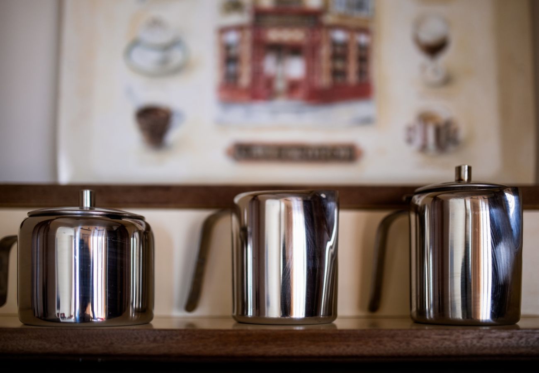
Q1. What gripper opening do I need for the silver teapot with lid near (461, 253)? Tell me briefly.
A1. 11cm or so.

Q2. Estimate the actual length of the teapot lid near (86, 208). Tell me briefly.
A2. About 9cm, I think.

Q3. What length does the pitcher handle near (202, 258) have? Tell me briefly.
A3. About 9cm.

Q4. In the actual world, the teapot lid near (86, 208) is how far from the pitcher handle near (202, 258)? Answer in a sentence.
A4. That's roughly 13cm.

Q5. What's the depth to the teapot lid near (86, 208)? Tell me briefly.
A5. Estimated at 67cm.

